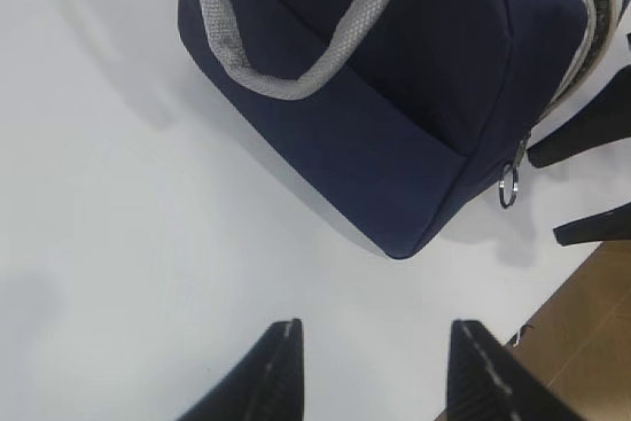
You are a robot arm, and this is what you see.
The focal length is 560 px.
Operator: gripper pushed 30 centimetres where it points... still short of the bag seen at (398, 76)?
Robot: No.
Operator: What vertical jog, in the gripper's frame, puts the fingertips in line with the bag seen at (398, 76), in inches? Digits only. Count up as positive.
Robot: 1.6
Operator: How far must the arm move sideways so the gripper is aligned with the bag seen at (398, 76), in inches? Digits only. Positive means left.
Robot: -0.4
